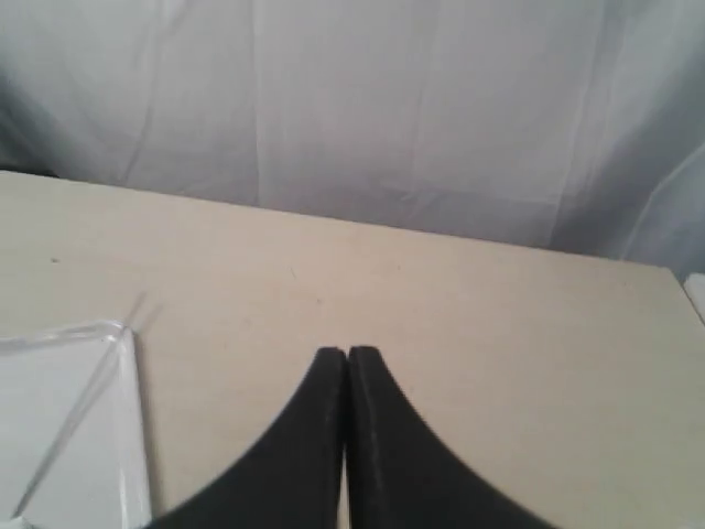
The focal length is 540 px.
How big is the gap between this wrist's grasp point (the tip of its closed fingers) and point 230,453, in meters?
0.37

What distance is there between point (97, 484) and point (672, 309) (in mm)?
634

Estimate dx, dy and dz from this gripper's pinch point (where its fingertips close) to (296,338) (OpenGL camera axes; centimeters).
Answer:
(-5.6, -6.9, -44.3)

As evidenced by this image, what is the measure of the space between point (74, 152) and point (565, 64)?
826mm

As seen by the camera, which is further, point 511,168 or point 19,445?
point 511,168

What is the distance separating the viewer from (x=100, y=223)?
715 millimetres

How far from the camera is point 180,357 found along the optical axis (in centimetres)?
52.9

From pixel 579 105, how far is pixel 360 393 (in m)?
0.73

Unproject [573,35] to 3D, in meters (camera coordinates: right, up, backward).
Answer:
(0.274, 0.254, -0.674)

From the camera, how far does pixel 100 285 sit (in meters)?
0.61

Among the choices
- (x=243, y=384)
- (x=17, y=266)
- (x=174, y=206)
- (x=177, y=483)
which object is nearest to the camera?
(x=177, y=483)

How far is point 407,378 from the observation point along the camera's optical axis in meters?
0.53

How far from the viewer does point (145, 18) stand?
795mm

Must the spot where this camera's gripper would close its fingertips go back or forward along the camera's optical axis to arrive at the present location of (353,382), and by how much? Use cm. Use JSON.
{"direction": "back", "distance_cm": 2.2}

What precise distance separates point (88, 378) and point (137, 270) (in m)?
0.17

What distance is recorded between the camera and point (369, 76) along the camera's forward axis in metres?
0.76

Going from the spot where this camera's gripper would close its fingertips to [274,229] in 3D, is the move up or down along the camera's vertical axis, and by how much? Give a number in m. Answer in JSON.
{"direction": "up", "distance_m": 0.049}

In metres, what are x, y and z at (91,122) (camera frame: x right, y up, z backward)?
(-0.440, 0.203, -0.931)

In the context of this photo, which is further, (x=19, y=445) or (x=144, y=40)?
(x=144, y=40)

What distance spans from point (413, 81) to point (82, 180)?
654 millimetres

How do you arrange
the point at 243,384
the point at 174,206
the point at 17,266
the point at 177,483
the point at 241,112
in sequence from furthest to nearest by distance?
the point at 241,112
the point at 174,206
the point at 17,266
the point at 243,384
the point at 177,483

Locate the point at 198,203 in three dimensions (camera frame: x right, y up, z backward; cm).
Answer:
(-21.6, 5.5, -77.3)

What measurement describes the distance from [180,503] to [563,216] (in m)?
0.65

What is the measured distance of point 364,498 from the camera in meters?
0.08

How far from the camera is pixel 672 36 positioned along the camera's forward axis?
65.0 centimetres

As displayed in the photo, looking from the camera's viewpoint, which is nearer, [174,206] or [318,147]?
[174,206]

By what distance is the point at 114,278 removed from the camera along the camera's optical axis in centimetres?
62.3
